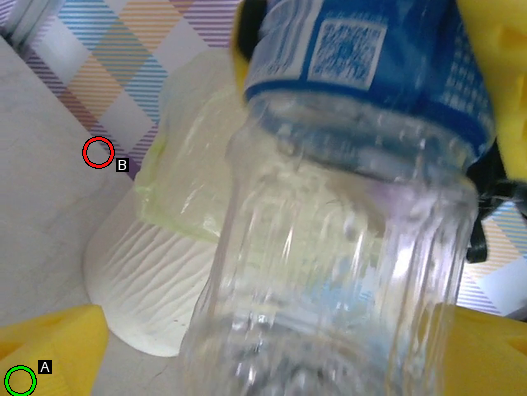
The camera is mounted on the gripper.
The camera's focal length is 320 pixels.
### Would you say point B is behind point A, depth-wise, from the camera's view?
yes

